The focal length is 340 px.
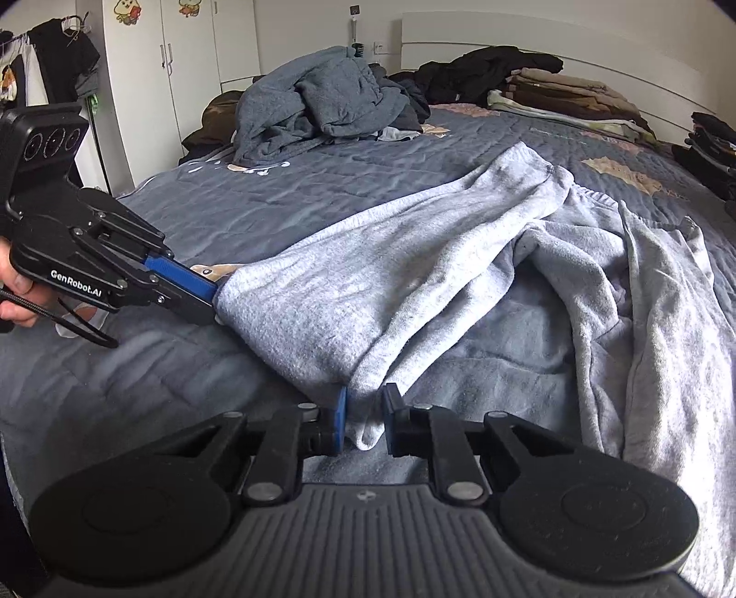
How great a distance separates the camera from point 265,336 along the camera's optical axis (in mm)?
173

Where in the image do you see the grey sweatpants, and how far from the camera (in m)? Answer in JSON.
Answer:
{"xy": [368, 277], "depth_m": 0.200}

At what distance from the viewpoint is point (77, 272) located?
0.454ft

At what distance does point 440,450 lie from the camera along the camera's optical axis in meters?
0.070

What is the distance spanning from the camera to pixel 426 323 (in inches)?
6.63

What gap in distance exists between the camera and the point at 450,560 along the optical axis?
4.0 centimetres

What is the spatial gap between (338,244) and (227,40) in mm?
2425

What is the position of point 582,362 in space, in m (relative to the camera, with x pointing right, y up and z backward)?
(0.132, -0.032, -0.175)

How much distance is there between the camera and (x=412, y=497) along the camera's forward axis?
5.4 cm

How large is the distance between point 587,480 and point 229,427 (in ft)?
0.270

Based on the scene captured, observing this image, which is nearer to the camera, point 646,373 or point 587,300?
point 646,373

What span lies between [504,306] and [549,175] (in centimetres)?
27.8

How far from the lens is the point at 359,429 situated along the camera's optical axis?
5.53 inches

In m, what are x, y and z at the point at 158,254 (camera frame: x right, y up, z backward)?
(-0.150, 0.040, -0.214)

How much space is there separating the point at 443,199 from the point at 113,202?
1.035 feet

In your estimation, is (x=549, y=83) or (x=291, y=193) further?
(x=549, y=83)

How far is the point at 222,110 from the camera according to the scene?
1105 millimetres

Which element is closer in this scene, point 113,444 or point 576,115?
point 113,444
